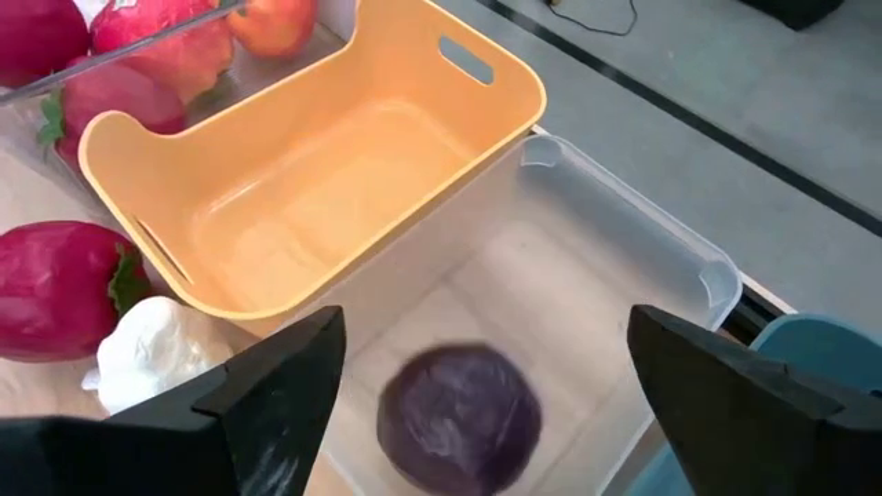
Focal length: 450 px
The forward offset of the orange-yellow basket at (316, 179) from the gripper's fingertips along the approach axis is 19.6 cm.
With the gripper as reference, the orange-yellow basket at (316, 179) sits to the left.
